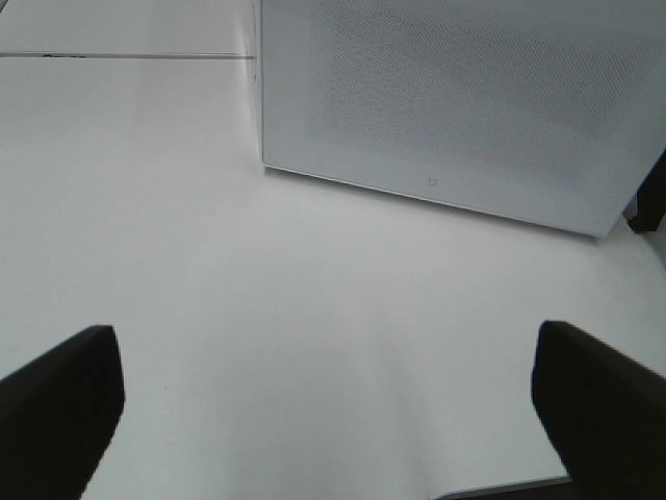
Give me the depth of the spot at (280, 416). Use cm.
37 centimetres
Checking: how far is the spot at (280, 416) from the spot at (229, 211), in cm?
21 centimetres
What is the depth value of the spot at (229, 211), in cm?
50 centimetres
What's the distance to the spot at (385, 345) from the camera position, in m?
0.41 metres
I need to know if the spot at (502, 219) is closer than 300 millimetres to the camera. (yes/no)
No
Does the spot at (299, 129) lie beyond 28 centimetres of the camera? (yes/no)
Yes
